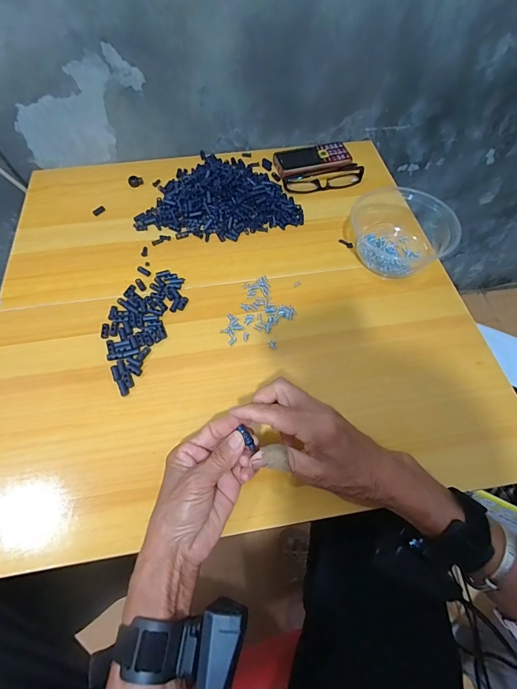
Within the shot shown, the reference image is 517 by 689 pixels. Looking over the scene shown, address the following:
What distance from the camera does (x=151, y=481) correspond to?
34.9 centimetres

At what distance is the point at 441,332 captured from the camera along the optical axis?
0.434 m

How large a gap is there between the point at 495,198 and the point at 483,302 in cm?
38.3

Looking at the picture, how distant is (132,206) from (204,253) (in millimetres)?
153

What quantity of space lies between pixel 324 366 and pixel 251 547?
1.716 ft

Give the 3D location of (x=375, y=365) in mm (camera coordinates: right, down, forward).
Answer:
(136, 25, 414)

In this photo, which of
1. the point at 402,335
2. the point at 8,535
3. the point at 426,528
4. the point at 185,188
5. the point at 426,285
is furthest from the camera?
the point at 185,188

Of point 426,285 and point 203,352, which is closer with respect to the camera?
point 203,352

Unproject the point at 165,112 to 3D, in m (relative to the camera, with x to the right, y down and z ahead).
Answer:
(-0.149, -0.372, 0.572)

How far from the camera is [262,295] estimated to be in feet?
1.526

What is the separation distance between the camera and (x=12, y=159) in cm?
58.6

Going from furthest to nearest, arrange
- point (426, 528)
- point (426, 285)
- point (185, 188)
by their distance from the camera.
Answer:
1. point (185, 188)
2. point (426, 285)
3. point (426, 528)

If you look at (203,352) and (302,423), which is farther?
(203,352)

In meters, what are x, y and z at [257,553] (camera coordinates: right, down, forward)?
(-0.003, 0.433, 0.735)

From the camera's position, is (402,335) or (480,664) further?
(480,664)

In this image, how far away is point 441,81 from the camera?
23.44 inches

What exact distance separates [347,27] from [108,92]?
1.191 ft

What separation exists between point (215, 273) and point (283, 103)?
0.336m

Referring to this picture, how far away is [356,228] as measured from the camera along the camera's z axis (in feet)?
1.595

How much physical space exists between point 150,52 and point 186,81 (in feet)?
0.196

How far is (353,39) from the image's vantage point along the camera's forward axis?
1.729 ft

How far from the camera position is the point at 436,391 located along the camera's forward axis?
39.7 cm

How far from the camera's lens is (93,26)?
46.8 cm
